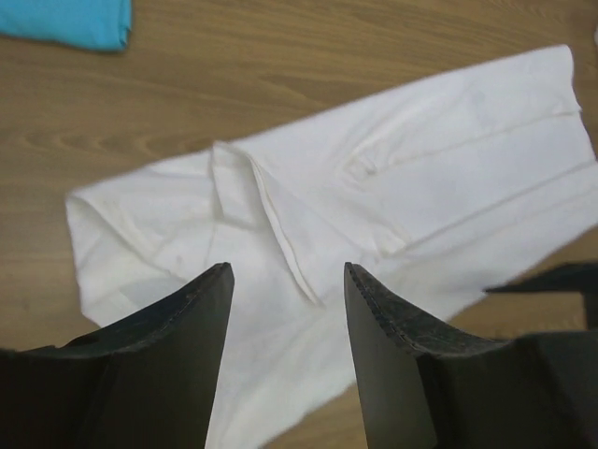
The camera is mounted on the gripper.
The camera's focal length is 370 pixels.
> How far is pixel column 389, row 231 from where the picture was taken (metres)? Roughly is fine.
~0.38 m
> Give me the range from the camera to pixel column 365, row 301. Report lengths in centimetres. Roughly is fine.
~10 cm
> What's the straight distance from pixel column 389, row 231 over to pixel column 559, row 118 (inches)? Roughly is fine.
~14 in
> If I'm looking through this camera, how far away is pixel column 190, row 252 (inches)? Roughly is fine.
~12 in
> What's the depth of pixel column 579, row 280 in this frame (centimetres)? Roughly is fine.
~27 cm
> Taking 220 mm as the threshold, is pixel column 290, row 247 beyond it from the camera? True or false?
true
